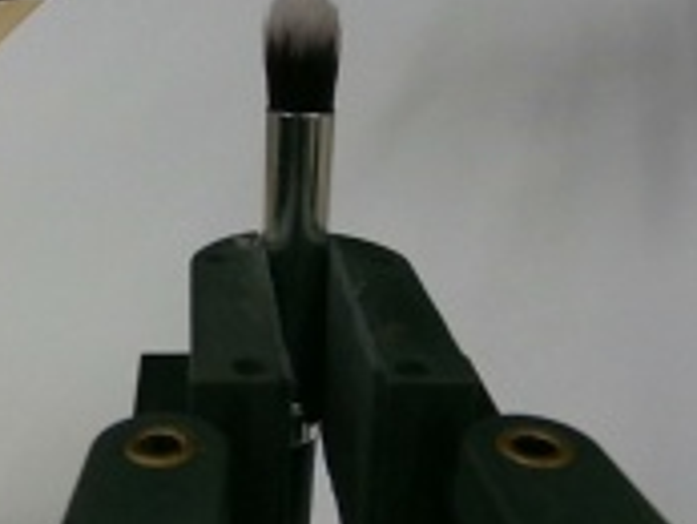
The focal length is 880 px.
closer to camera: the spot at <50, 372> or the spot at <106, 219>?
The spot at <50, 372>.
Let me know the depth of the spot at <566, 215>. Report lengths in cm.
Around 35.5 cm.
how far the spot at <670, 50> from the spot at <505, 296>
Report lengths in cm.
Around 19.0 cm.
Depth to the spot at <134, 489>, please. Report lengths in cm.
Around 6.4 cm.
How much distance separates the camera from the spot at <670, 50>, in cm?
Around 44.2 cm.
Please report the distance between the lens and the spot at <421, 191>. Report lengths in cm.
Around 37.9 cm.
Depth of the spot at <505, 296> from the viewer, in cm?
Around 32.4 cm.
